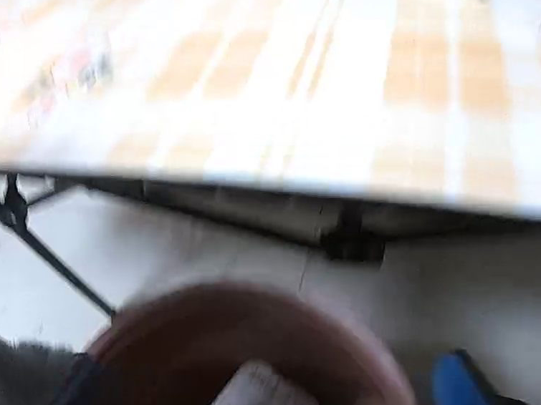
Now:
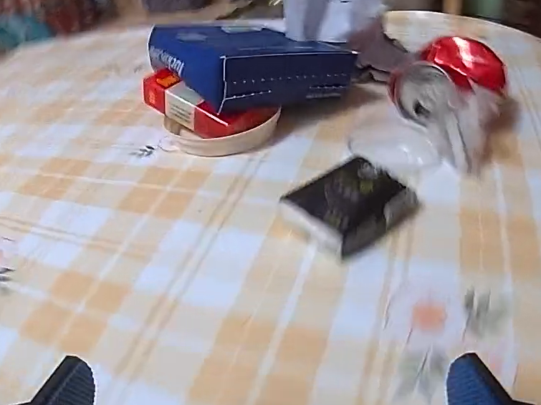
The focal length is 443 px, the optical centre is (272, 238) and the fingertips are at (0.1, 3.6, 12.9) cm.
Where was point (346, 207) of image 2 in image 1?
out of view
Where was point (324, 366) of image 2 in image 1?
[508, 68]
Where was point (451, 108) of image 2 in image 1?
out of view
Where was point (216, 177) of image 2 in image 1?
out of view
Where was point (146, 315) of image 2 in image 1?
[300, 47]
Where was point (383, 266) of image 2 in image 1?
[521, 0]
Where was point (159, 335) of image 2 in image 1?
[324, 59]
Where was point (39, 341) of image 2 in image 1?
[172, 97]
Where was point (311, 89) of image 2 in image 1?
out of view
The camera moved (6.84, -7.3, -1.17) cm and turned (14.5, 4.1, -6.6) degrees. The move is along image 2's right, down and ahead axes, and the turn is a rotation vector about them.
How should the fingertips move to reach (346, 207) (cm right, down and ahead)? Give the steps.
Same point in image 1: out of view, so can't triangulate
Depth ≈ 22.7 cm
Right of the camera = (x − centre x) × depth ÷ focal length = (346 − 272) × 22.7 ÷ 443 = 3.8 cm
Down from the camera = (y − centre y) × depth ÷ focal length = (207 − 238) × 22.7 ÷ 443 = -1.6 cm
Offset = (right, down, depth) − fingertips = (3.8, -1.6, 22.7) − (0.1, 3.6, 12.9) = (3.7, -5.2, 9.8) cm
Would closing now pinch that exact spot? no
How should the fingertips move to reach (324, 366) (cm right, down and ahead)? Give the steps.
Same point in image 1: (508, 68)
Lens distortion: too large to triangulate
Depth ≈ 18.2 cm
Right of the camera ≈ 2.2 cm
Down from the camera ≈ 5.4 cm
Offset = (right, down, depth) − fingertips = (2.2, 5.4, 18.2) − (0.1, 3.6, 12.9) = (2.1, 1.8, 5.3) cm
Would closing now pinch that exact spot? no
